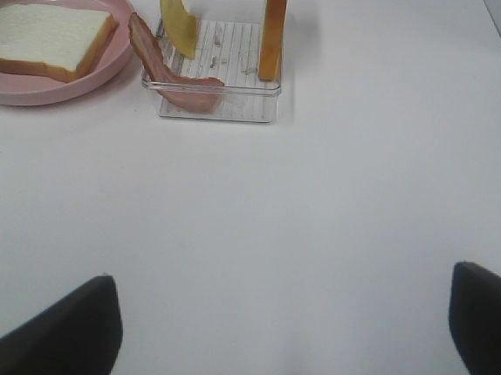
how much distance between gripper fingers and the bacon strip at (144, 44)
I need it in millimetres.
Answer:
Estimated at 356 mm.
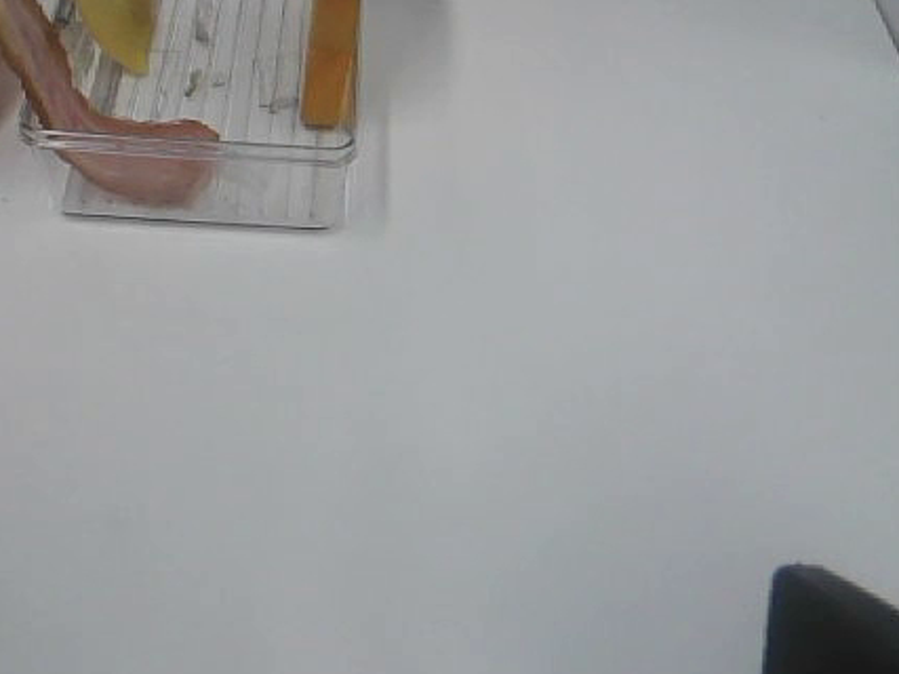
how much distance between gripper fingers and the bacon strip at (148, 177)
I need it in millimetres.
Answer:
Estimated at 346 mm.
